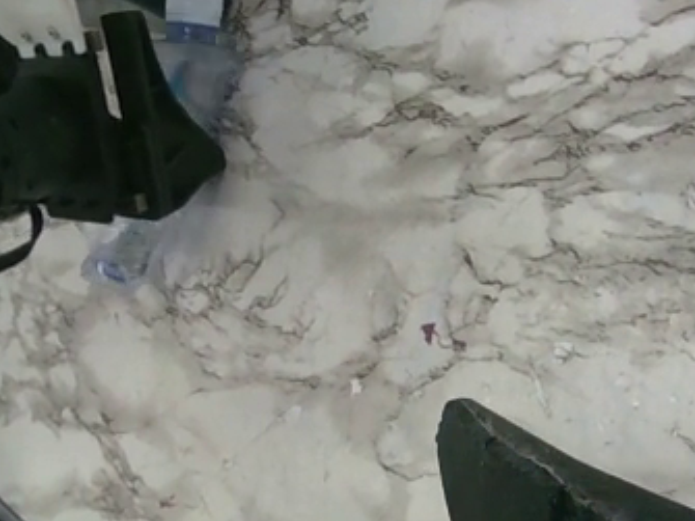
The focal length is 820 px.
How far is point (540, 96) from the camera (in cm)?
32.6
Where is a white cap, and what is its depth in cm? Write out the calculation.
Position in the image: (185, 7)
Endpoints: (167, 4), (223, 11)
Size in pixels = sqrt((223 - 167)**2 + (11 - 4)**2) = 56 px
True size ~ 3.2 cm
Depth = focal length * true size / size in pixels = 820 * 3.2 / 56 = 46.9 cm
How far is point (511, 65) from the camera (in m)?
0.339
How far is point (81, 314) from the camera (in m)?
0.585
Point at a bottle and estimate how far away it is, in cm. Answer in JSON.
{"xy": [198, 59], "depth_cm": 46.5}
